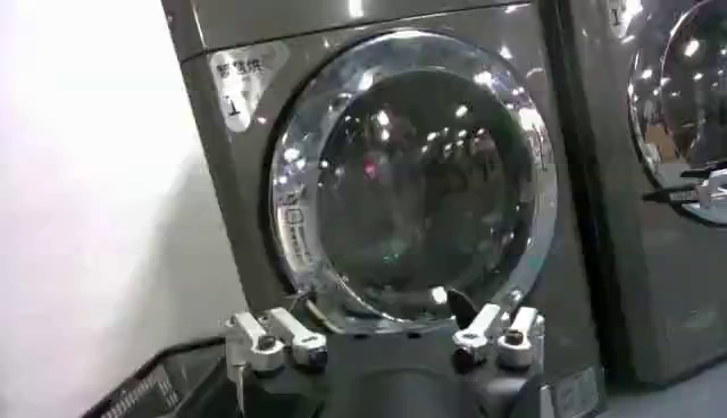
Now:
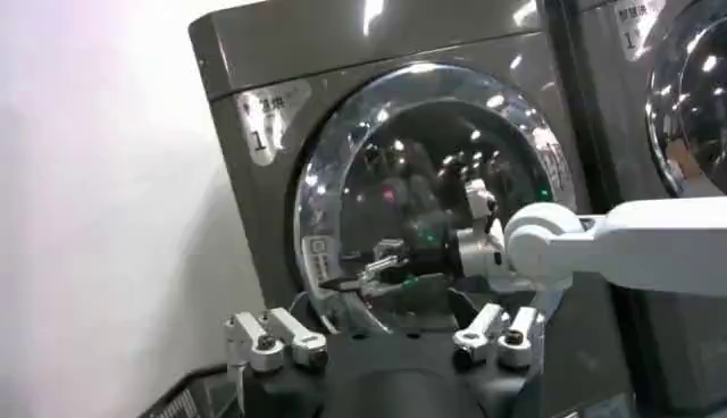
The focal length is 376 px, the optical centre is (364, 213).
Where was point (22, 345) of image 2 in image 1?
out of view
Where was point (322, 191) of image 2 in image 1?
[300, 162]
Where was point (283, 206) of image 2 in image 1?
[259, 177]
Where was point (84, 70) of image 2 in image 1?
[45, 29]
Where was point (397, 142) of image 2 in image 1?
[380, 114]
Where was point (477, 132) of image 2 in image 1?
[463, 107]
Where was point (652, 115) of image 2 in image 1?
[634, 98]
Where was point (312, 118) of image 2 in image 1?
[291, 84]
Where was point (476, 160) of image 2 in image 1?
[461, 137]
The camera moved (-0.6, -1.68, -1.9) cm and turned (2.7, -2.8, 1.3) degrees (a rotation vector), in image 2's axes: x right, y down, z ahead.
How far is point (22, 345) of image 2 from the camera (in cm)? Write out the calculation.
Match in image 1: out of view, so can't triangulate
Depth ≈ 137.0 cm
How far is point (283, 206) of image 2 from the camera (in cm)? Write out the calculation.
Match in image 1: (259, 177)
Lens distortion: small
Without the rotation = (259, 177) rotated by (-2.7, 2.8, -1.3) degrees = (278, 197)
Shift in y = 197 - 206 = -9 px, too small to triangulate
Depth ≈ 66.5 cm
